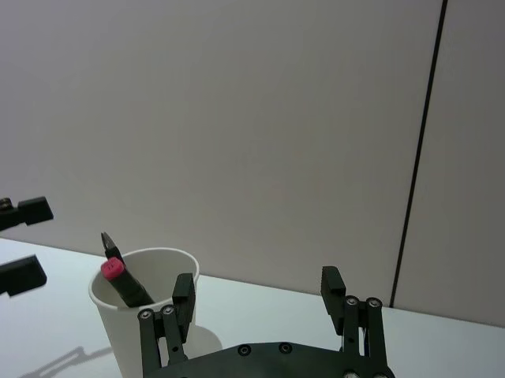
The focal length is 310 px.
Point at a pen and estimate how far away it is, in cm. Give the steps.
Position in the image: (129, 287)
Endpoints: (118, 291), (134, 278)
Apparent span = √((134 - 118)² + (291 - 278)²) = 21 px
True span ≈ 1.5 cm
Depth = focal length × true span / apparent span = 310 × 1.5 / 21 = 22.1 cm
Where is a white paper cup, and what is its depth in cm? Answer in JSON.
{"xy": [156, 267], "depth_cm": 31.4}
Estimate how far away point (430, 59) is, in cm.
28.7
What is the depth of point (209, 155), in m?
0.394
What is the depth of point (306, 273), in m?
0.421
